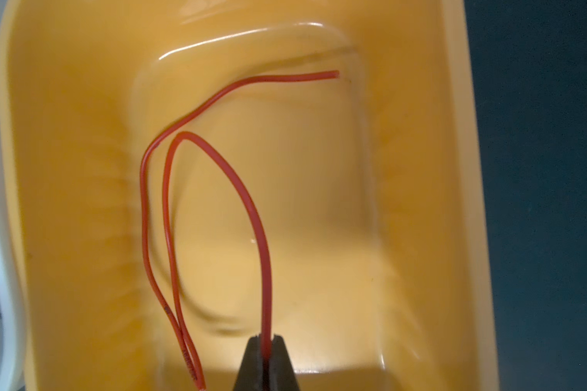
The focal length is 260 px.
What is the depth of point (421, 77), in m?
0.089
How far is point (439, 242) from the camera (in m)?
0.089
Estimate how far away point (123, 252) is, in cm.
14.5
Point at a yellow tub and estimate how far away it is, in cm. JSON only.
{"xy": [63, 180], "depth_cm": 11.7}
